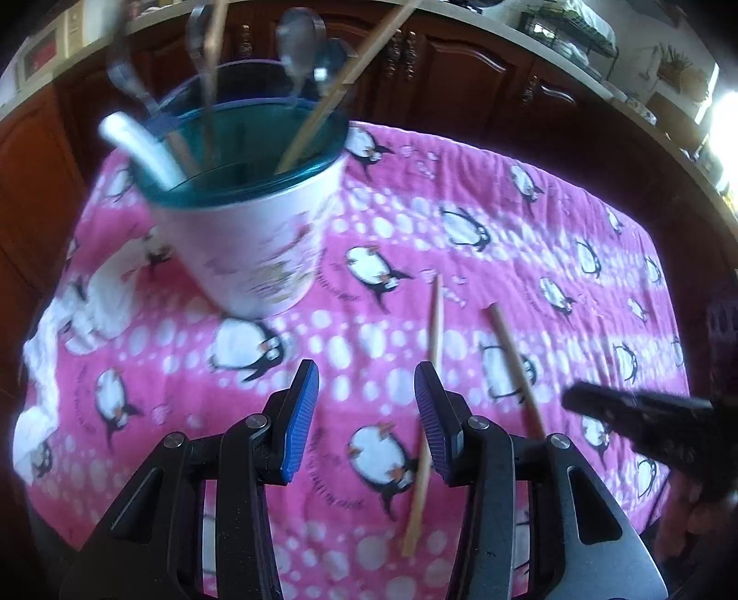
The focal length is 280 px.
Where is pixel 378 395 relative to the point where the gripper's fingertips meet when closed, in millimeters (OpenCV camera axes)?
(9, 25, 43)

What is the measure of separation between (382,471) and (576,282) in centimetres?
29.4

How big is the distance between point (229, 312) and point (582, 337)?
317 millimetres

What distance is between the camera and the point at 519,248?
270 millimetres

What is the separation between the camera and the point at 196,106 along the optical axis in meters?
0.126

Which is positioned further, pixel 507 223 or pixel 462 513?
pixel 507 223

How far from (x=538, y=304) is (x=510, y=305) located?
3.8 cm

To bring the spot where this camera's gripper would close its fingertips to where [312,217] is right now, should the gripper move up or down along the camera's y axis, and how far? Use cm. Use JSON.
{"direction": "up", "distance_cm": 7.5}

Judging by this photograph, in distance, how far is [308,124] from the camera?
110mm

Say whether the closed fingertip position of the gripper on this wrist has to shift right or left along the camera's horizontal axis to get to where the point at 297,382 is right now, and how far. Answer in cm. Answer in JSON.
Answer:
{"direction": "left", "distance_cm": 2.5}

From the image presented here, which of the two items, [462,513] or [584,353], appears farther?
[584,353]

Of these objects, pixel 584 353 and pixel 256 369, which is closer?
pixel 256 369

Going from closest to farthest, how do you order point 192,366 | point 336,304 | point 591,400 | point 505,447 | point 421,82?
point 505,447
point 591,400
point 192,366
point 336,304
point 421,82

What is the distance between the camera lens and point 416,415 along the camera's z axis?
0.554 ft

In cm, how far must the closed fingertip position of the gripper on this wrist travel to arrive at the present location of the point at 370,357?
5.6

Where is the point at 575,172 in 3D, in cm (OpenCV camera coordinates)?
(88.2, -54.3, 85.7)

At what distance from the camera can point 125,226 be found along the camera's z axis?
0.196 metres

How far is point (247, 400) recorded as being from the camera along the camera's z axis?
15.6 cm

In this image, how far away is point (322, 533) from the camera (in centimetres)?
12.0

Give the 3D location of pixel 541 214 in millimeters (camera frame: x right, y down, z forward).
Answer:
(213, -105, 283)

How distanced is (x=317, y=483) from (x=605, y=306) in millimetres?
356

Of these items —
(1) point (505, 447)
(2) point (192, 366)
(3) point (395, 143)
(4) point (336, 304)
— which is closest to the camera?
(1) point (505, 447)

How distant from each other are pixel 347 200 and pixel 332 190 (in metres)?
0.133

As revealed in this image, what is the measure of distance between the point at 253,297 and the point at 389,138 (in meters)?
0.213

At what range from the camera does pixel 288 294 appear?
18.0 cm

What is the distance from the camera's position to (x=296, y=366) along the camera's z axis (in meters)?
0.174

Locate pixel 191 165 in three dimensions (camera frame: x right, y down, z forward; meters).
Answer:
(-0.100, -0.079, 0.129)
